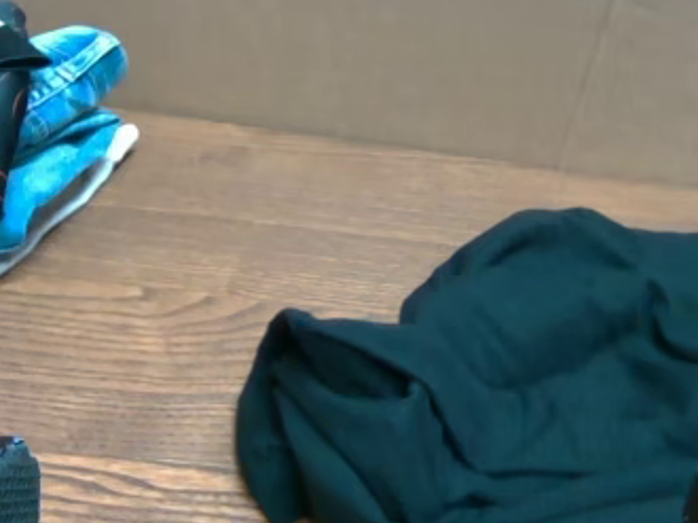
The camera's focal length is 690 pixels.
Query: What forward advance puts the fingertips level with the black cloth at column 485, row 435, in metres?
Result: 0.178
Query: How far to the side of the end effector does the black cloth at column 485, row 435 lie, in metres?
Result: right: 0.055
